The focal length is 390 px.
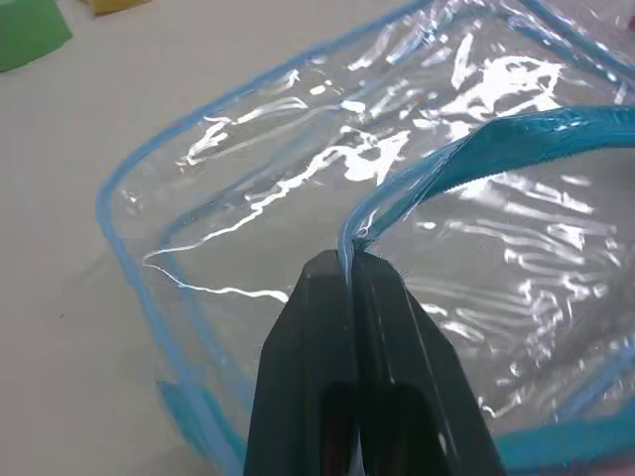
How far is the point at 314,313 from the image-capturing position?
0.218ft

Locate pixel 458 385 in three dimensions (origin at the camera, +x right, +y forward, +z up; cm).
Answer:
(2.2, 6.0, -2.3)

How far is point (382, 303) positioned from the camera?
70 millimetres

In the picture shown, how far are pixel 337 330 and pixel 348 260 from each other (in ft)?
0.074

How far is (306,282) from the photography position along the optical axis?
0.243 feet

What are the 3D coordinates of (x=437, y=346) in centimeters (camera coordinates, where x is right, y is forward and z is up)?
(2.0, 6.5, -1.8)

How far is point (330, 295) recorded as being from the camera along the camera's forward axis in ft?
0.233

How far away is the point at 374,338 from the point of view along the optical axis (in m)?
0.064

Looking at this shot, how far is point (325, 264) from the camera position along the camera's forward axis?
0.081 meters

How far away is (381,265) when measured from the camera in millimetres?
83

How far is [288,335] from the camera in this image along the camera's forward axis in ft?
0.214

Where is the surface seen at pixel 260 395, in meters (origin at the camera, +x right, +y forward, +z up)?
(-0.009, 0.060, -0.024)

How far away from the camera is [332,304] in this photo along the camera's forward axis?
0.069 meters

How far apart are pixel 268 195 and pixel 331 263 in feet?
0.353
